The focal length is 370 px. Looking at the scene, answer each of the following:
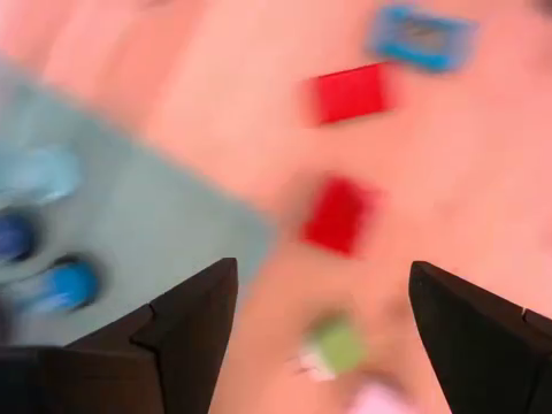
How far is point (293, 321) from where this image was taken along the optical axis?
0.301 metres

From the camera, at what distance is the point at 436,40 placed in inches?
11.11

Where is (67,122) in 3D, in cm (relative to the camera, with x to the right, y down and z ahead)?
(-16.8, -6.8, 30.5)

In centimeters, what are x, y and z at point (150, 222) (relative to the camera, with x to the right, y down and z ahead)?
(-10.2, 1.3, 30.4)

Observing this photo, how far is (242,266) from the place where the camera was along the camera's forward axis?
0.301 meters

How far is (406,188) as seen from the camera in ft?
0.950

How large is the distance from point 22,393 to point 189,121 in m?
0.279

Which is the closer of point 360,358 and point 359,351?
point 359,351

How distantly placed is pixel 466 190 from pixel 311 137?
0.129m

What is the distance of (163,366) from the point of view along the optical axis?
2.40 inches

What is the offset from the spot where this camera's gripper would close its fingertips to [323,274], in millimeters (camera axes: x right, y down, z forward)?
(25, 34, 188)

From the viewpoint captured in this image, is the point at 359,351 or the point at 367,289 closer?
the point at 359,351

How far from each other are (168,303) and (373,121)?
25.0 cm

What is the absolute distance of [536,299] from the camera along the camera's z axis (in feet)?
0.944

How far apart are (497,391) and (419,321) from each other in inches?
1.26

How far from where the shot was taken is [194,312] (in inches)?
2.87

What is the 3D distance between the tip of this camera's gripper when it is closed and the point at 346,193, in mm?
181

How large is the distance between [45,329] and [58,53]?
0.227 meters

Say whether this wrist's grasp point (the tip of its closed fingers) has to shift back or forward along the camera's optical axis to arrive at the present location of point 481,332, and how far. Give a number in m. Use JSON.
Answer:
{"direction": "back", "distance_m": 0.038}

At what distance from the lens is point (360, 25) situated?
28.6 cm

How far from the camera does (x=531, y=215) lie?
285mm

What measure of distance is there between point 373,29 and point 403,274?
19.3cm

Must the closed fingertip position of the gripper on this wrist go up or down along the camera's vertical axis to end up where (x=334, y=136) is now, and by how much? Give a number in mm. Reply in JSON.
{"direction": "up", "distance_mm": 76}

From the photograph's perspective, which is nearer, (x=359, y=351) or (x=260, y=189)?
(x=359, y=351)

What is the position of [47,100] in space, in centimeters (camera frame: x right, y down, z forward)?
(-18.4, -8.6, 30.5)
